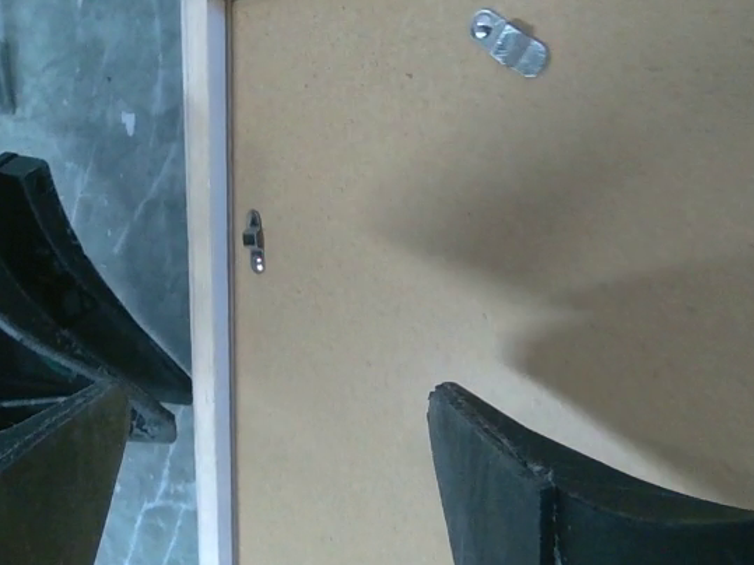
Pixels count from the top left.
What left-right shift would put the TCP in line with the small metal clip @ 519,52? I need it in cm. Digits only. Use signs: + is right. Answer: 5.8
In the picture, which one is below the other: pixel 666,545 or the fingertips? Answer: Pixel 666,545
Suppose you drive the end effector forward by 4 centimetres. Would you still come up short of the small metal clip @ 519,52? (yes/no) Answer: Yes
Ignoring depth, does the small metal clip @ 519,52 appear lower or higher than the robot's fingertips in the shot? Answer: Higher
